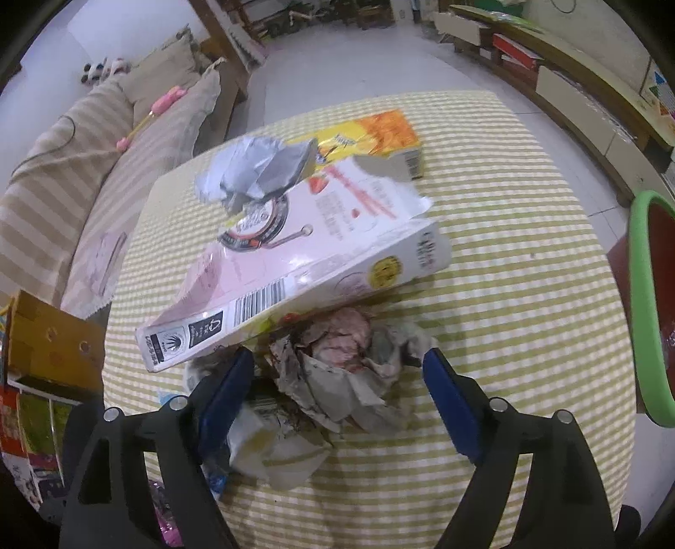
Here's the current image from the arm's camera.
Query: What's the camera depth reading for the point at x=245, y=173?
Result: Around 140 mm
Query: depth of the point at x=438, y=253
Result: Around 107 mm
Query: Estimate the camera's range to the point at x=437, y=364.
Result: Around 96 mm
